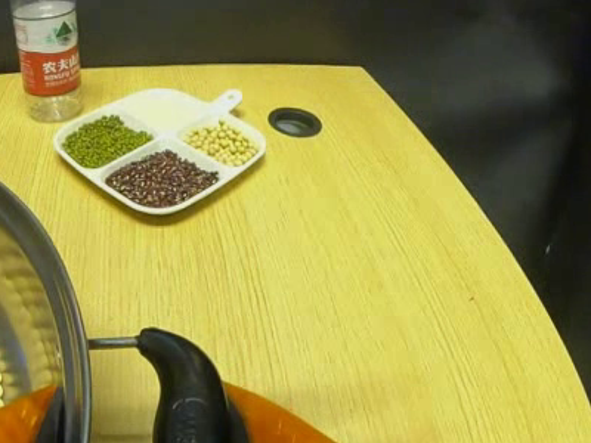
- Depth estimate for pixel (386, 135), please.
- 49.9cm
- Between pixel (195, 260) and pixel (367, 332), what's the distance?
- 13.2cm
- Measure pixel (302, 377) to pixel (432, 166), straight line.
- 28.9cm
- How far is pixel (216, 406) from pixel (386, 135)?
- 43.2cm
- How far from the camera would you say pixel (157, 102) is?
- 44.7cm
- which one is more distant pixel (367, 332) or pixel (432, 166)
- pixel (432, 166)
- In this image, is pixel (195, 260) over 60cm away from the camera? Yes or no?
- no
